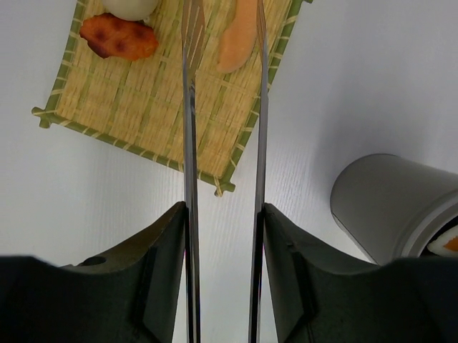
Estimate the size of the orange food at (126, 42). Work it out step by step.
Actual size ≈ 7.4 cm
Opposite edges: (80, 27), (154, 51)
Apparent size = √((154 - 80)² + (51 - 27)²) = 78 px
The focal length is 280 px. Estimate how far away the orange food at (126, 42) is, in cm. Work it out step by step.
Distance = focal length · actual size / apparent size = 280 · 7.4 / 78 = 26.6 cm
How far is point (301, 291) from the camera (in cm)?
7.4
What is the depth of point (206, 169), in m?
0.302
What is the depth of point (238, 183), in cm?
31.8
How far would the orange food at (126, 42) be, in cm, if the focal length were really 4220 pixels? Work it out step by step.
Distance = focal length · actual size / apparent size = 4220 · 7.4 / 78 = 400.4 cm
